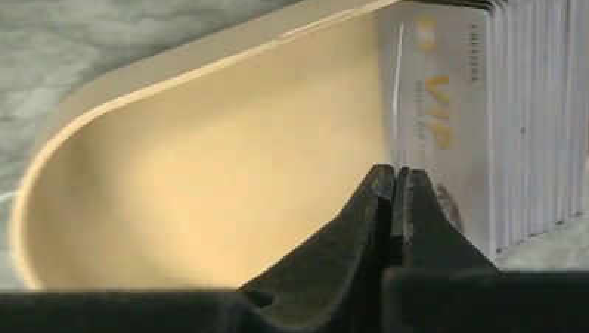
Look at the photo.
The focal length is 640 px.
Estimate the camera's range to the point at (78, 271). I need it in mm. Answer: 218mm
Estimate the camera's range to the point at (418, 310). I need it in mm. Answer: 33mm
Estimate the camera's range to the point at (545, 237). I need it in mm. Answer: 296mm
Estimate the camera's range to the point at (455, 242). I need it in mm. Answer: 94mm
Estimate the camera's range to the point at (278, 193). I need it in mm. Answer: 240mm
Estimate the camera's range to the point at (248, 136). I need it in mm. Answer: 228mm
